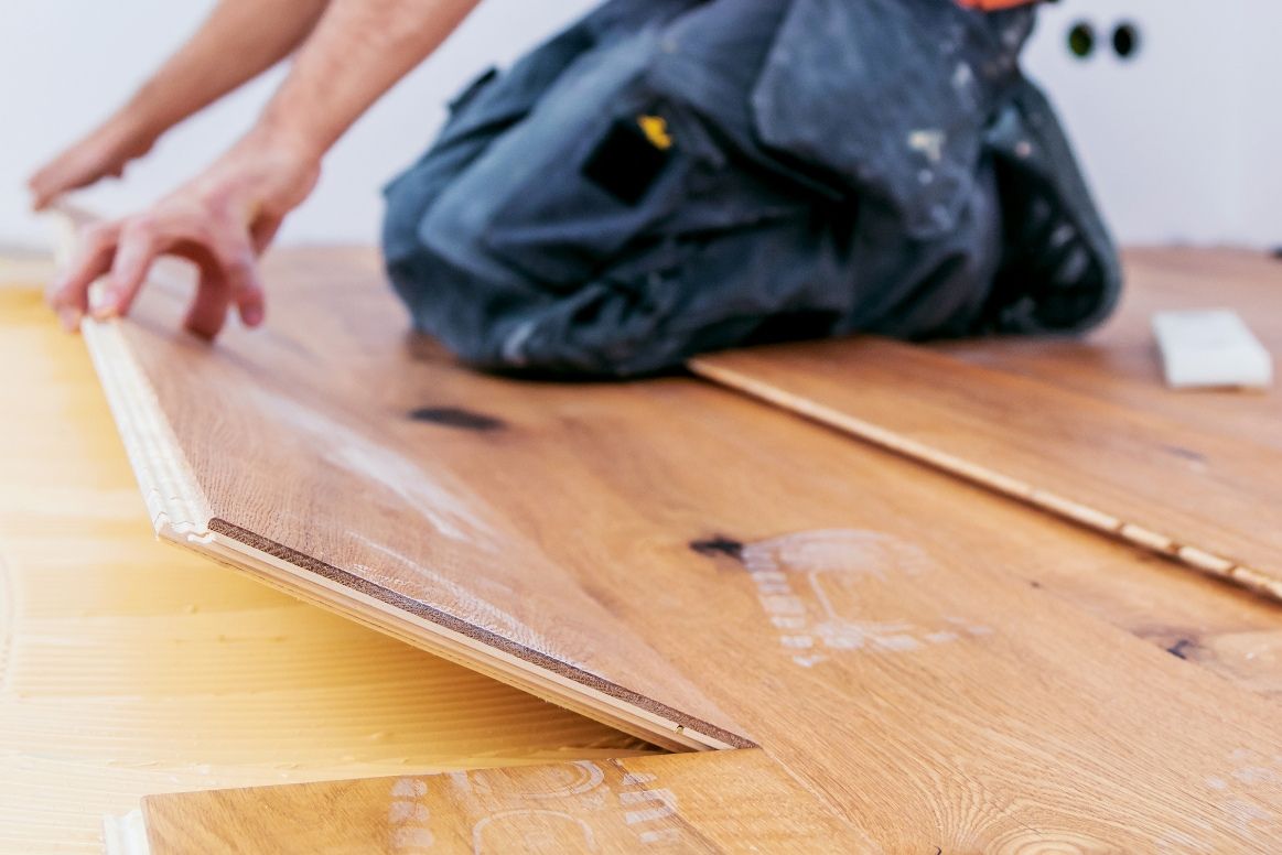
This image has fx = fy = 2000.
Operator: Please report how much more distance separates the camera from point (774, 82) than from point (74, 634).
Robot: Approx. 0.40 m
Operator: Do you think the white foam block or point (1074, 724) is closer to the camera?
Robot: Point (1074, 724)
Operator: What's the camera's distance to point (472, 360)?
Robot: Approx. 1.44 m
